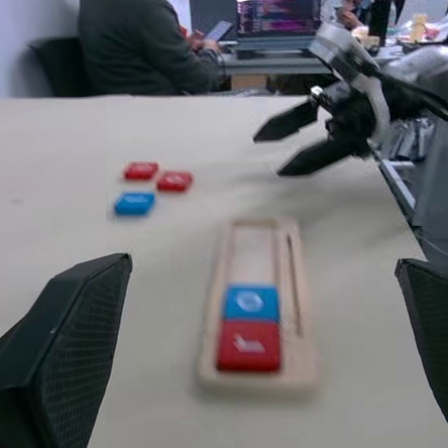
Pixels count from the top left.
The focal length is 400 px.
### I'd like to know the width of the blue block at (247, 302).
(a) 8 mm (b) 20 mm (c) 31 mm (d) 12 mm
c

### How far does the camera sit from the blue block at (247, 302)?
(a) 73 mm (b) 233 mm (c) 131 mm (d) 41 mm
b

